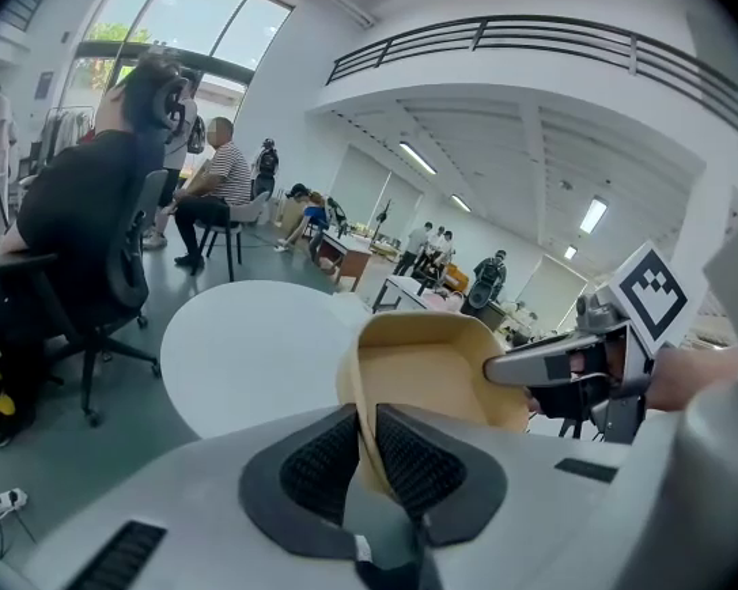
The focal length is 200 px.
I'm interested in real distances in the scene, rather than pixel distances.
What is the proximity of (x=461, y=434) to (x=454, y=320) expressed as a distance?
12.2cm

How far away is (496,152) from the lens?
248.8 centimetres

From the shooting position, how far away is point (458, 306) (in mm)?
1514

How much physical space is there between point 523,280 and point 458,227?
7.665 ft

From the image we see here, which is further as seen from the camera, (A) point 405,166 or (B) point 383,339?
(A) point 405,166

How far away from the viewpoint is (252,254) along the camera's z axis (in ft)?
7.35

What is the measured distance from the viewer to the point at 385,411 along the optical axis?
9.5 cm

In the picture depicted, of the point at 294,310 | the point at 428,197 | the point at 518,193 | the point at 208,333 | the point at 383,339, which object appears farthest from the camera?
the point at 428,197

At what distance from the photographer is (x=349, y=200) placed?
4954 mm

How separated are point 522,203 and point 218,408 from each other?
203.29 inches

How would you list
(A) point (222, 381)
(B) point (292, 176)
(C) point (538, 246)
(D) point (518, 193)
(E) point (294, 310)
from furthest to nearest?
(C) point (538, 246)
(B) point (292, 176)
(D) point (518, 193)
(E) point (294, 310)
(A) point (222, 381)

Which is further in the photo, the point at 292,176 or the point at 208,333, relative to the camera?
the point at 292,176

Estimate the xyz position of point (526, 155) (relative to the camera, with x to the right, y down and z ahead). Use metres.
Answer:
(2.115, -1.897, 2.094)

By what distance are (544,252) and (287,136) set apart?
673.0cm

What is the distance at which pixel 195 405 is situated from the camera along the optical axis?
0.19m

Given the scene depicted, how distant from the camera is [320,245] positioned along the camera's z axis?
2.84m

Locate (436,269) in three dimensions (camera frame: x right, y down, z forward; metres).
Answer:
(1.612, -0.605, 4.756)

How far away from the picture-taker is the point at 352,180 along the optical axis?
4.69 meters

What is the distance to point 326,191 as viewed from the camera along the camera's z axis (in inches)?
177.28

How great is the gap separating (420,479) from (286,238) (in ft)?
12.53

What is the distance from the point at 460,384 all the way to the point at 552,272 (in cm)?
653.7

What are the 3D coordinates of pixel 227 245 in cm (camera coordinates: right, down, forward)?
(-112.9, -41.1, 143.6)
